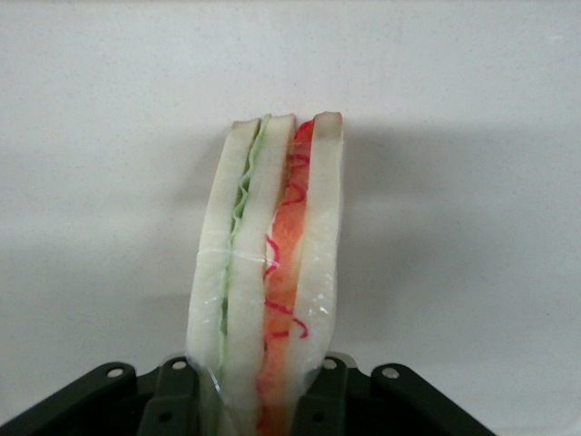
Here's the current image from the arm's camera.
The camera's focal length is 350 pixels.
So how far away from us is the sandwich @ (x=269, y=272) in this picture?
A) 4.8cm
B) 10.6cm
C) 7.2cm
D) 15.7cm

B

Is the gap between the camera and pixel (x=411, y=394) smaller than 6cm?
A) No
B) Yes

A

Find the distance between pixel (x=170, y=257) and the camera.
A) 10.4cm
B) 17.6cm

B

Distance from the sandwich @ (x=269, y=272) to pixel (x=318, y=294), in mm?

16mm

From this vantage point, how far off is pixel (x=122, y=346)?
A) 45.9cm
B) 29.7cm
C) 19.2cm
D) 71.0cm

C

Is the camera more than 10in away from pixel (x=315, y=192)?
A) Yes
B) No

B

